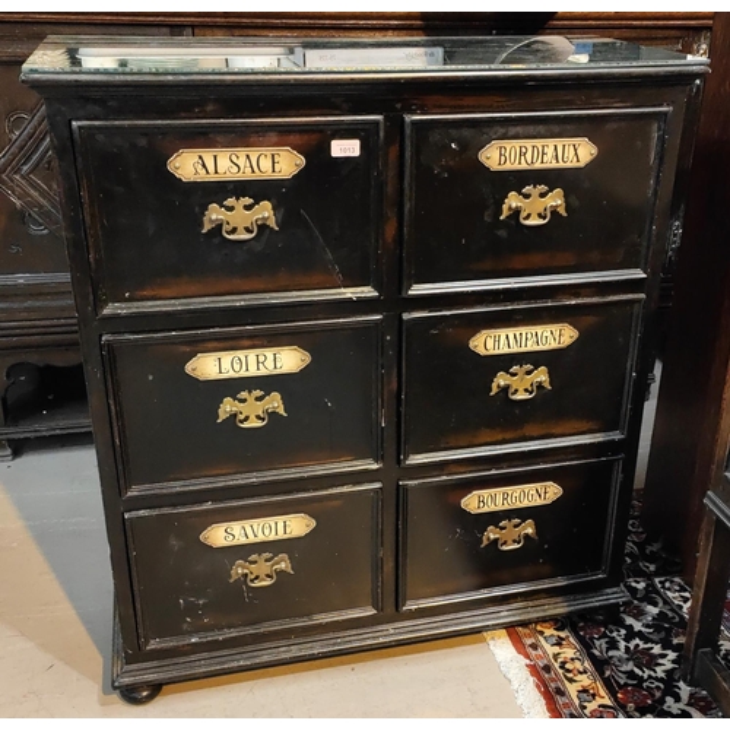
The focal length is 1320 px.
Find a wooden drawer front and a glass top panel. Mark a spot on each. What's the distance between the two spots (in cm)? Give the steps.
Wooden drawer front: at (178, 208), depth ≈ 150.5 cm
Glass top panel: at (333, 53), depth ≈ 167.6 cm
Offset across the image ≈ 27.8 cm
Depth offset = 167.6 − 150.5 = 17.1 cm
Straight-line distance = √(offset across the image² + depth offset²) = √(27.8² + 17.1²) = 32.6 cm
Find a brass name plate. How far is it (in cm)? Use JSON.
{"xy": [235, 164], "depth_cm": 149.8}
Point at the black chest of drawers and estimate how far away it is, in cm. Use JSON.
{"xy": [362, 330], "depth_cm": 161.5}
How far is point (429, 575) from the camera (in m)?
1.79
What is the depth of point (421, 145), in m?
1.53
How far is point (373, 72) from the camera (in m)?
1.48
